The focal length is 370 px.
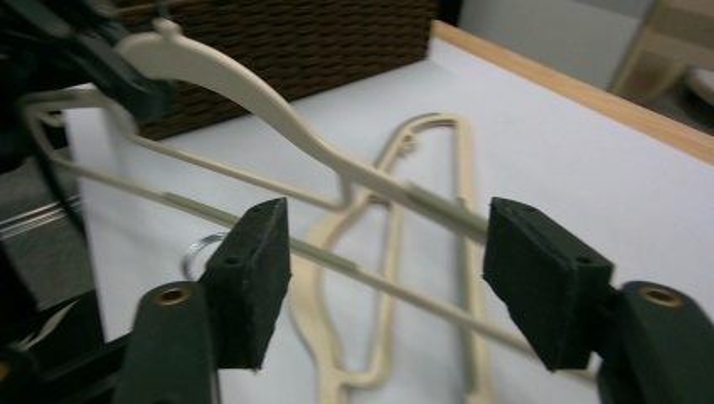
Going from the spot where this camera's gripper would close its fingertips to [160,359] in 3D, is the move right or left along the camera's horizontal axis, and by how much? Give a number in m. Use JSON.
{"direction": "left", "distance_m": 0.038}

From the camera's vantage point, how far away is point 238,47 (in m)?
0.357

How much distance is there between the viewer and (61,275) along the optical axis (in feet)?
3.414

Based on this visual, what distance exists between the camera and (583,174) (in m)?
0.329

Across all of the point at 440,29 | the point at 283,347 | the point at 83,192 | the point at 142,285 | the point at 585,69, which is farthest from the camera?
the point at 585,69

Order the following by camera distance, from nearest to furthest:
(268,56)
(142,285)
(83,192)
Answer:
(142,285)
(83,192)
(268,56)

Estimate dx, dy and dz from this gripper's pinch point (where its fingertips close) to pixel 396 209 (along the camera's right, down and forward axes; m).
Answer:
(0.023, 0.000, 0.180)

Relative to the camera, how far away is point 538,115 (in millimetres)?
399

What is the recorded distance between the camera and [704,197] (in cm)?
30.4

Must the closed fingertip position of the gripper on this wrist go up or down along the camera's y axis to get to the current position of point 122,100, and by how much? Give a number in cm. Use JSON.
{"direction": "up", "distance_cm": 5.5}

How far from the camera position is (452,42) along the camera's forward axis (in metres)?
0.566

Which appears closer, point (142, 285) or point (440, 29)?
point (142, 285)

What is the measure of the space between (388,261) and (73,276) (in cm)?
115.3

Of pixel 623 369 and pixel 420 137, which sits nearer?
pixel 623 369

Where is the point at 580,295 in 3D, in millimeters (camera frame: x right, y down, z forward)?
(45, 19, 73)

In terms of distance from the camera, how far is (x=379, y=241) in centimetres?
27.8

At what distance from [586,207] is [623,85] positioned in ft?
4.291

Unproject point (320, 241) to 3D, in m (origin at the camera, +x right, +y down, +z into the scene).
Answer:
(-0.026, 0.029, 0.269)

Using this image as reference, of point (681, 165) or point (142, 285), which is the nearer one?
point (142, 285)

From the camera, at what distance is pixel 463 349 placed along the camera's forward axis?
21.7 cm

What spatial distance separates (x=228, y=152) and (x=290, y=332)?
204 mm

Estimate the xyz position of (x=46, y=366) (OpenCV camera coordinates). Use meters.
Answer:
(-0.257, 0.137, 0.302)

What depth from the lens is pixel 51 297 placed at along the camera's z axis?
3.256ft

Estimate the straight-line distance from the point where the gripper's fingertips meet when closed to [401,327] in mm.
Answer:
139

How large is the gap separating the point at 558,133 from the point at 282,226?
0.364 metres

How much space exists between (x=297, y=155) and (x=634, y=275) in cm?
28.6
